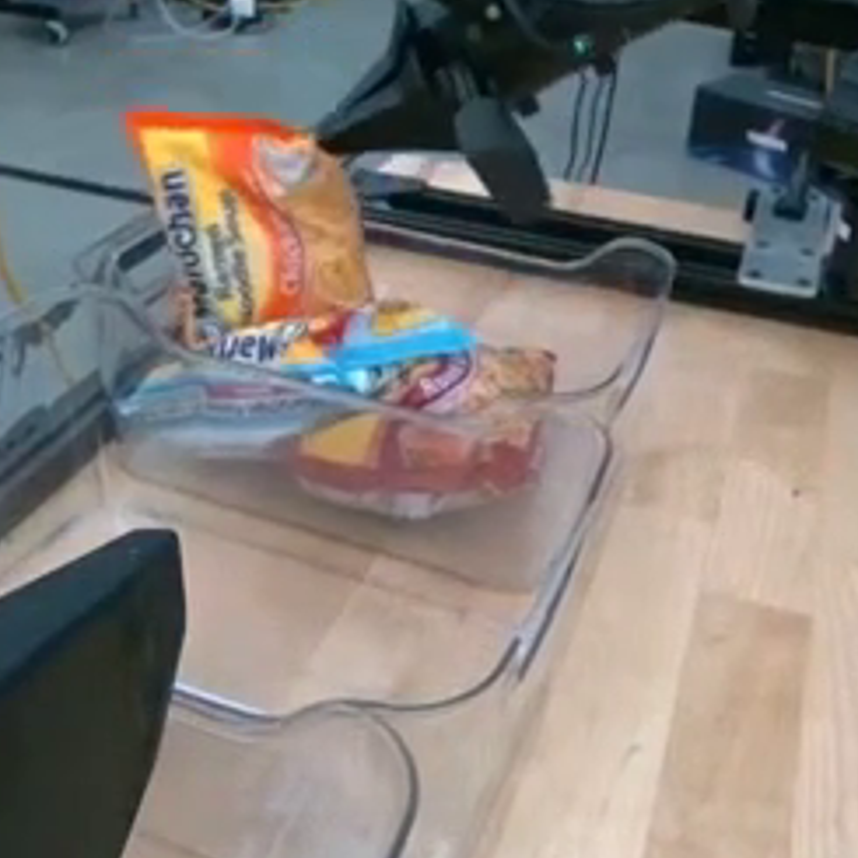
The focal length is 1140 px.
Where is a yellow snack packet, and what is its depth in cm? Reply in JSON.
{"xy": [257, 208], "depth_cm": 52.2}
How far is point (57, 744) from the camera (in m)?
0.08
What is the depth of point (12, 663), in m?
0.08
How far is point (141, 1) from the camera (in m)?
4.51
